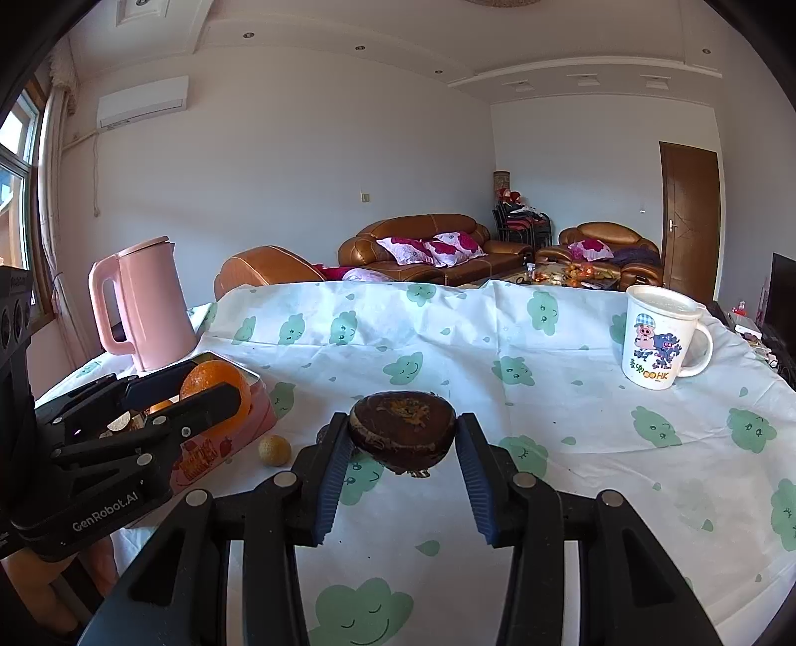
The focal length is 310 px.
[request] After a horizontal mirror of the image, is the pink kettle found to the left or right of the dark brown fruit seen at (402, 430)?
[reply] right
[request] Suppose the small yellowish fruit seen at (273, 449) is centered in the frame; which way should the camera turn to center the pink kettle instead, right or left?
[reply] left
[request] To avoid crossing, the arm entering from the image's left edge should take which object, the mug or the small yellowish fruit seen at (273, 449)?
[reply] the small yellowish fruit
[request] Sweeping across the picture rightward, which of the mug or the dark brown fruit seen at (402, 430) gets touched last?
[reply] the mug
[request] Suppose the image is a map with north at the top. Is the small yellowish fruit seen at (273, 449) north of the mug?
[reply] no
